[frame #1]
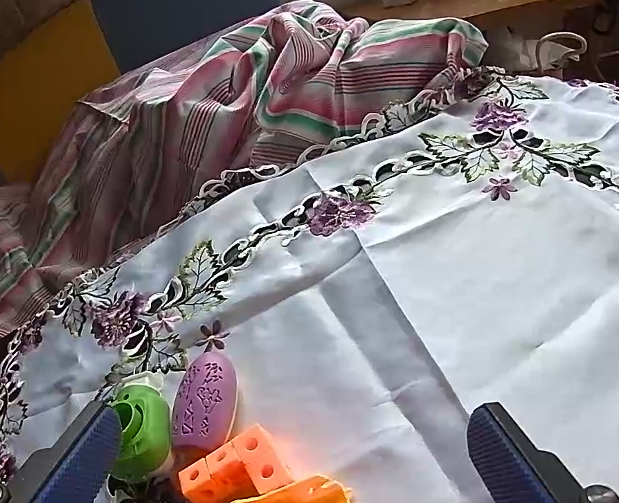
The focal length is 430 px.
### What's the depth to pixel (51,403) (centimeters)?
30.9

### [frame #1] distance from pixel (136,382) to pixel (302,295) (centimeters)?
14.6

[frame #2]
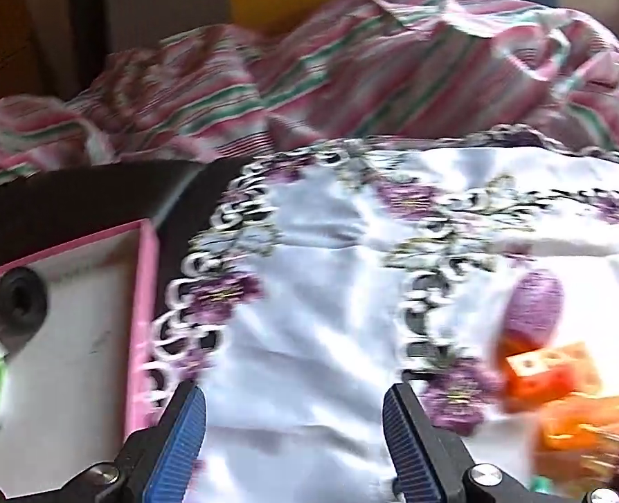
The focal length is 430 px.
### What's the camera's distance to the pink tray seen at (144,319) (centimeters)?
28.5

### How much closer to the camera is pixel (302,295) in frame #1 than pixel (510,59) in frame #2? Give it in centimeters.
16.4

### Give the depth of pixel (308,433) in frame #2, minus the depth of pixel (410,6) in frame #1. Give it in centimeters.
-60.0

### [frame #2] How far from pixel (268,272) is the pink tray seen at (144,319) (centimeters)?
10.4

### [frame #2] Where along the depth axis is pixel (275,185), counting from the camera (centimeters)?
42.9

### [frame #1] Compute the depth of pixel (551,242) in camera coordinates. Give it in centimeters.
26.7

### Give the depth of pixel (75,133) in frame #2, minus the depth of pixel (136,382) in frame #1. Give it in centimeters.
31.5

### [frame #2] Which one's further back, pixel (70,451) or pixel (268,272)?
pixel (268,272)

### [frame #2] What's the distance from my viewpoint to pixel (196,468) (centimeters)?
21.4

